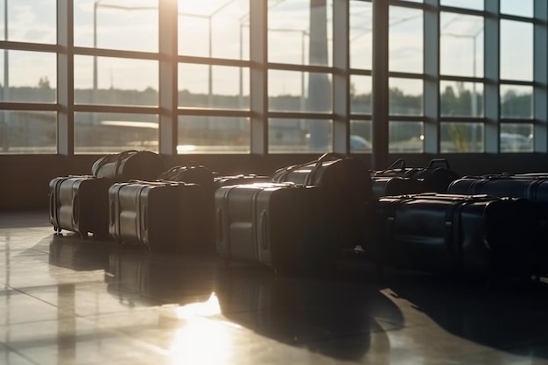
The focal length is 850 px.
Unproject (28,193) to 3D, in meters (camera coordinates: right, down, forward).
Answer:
(-4.86, 0.23, 16.78)

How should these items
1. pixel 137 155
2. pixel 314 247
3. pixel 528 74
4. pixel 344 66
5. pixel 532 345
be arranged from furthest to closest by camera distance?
1. pixel 528 74
2. pixel 344 66
3. pixel 137 155
4. pixel 314 247
5. pixel 532 345

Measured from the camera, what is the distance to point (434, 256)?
22.3ft

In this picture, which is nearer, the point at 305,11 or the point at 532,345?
the point at 532,345

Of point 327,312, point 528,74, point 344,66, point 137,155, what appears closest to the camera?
point 327,312

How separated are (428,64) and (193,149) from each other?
7.38m

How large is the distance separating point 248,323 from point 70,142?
1254 centimetres

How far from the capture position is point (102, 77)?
58.9 ft

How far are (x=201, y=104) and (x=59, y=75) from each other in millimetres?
3329

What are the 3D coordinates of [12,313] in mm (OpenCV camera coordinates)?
(-1699, 854, 5516)

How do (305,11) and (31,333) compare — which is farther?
(305,11)

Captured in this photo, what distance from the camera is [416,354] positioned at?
433 centimetres

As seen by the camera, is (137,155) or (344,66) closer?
(137,155)

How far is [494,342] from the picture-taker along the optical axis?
183 inches

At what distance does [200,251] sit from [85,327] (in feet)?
14.5

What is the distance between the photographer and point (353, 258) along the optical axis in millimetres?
8711

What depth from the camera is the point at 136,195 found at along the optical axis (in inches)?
373

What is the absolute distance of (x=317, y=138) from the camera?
20953 millimetres

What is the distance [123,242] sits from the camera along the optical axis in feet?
33.1

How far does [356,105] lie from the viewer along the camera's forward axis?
2144cm

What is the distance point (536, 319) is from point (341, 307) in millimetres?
1260

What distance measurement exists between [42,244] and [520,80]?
1794 cm

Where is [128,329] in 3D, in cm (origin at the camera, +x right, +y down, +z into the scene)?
(-86, 86, 498)
